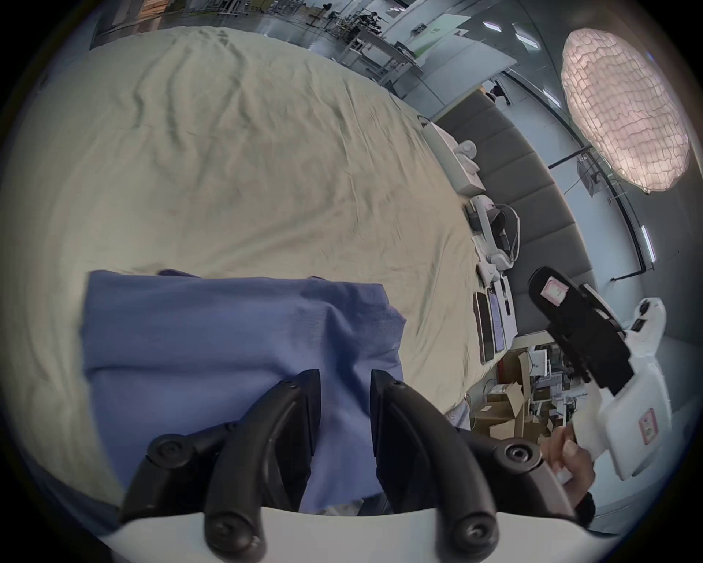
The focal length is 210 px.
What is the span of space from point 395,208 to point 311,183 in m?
0.153

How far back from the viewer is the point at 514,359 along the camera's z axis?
57.10 inches

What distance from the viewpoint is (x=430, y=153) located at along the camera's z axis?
57.3cm

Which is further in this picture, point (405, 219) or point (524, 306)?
point (524, 306)

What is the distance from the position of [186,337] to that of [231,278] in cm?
5.5

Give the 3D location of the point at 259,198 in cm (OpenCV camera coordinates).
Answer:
(-9.3, -8.5, 18.6)

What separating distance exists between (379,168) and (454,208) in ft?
0.989

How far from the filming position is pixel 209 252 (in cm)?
14.5

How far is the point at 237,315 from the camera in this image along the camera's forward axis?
135 millimetres

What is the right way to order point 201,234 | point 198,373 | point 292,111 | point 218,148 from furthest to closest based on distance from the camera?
1. point 292,111
2. point 218,148
3. point 201,234
4. point 198,373

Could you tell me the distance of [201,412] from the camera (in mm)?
95

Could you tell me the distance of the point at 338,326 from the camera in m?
0.182

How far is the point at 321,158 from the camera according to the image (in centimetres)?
26.0

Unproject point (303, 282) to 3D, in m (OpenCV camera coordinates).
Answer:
(-0.040, 0.000, 0.172)

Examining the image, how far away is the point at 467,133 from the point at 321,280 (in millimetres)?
1032

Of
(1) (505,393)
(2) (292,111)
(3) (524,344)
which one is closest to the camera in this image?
(2) (292,111)

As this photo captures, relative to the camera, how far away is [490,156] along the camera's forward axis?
638 millimetres

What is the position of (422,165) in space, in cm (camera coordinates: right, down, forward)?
(19.0, -31.2, 48.1)

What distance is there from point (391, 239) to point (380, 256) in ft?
0.144

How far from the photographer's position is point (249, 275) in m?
0.161

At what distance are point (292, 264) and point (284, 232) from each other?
1.30 inches

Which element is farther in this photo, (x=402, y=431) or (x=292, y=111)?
(x=292, y=111)

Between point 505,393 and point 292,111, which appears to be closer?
point 292,111
